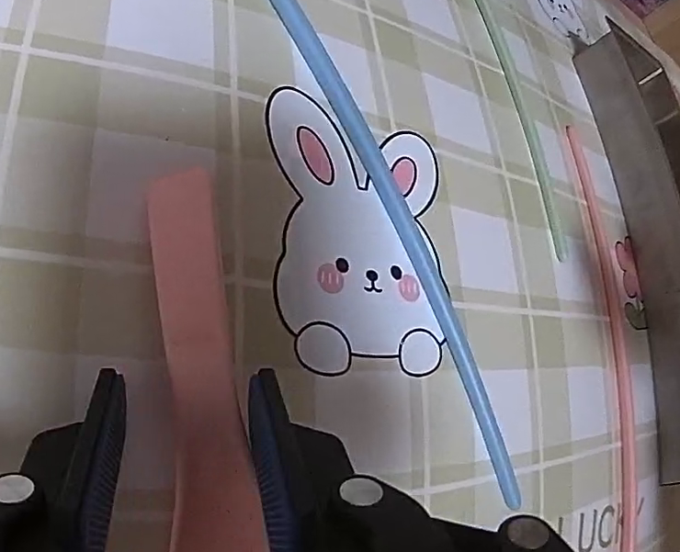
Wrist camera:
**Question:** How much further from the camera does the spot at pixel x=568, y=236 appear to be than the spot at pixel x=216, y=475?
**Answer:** around 0.148 meters

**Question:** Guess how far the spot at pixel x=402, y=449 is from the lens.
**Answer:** around 0.169 meters

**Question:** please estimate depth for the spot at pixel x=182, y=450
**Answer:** around 0.115 meters

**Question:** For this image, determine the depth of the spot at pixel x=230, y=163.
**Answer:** around 0.160 meters

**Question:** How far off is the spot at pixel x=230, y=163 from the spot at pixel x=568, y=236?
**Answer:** around 0.178 meters

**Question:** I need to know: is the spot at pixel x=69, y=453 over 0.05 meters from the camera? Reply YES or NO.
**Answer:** YES

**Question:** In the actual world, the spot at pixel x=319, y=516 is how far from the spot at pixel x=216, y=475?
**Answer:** around 0.044 meters

